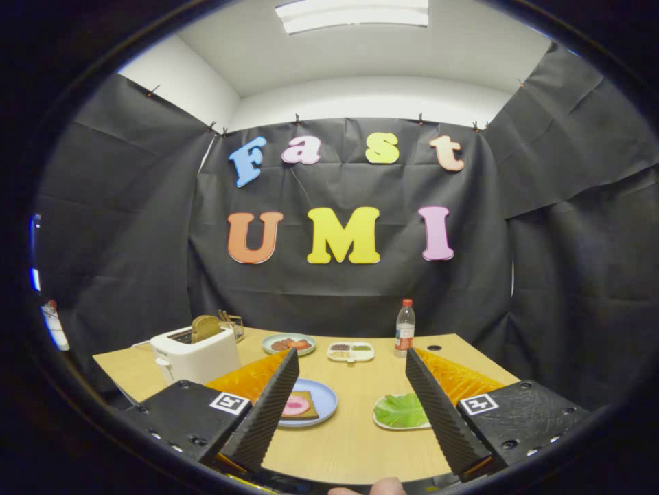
Operator: Estimate, in the real 3D scene, the distance from the spot at pixel [473, 148] to the spot at pixel [421, 205]. I need it in m.
Robot: 0.579m
Operator: How long would a straight line from the spot at pixel [484, 161] to the spot at pixel [406, 186] be in m?
Robot: 0.535m
Operator: Quick one: depth of the spot at pixel [500, 134] in m?
Robot: 0.796m
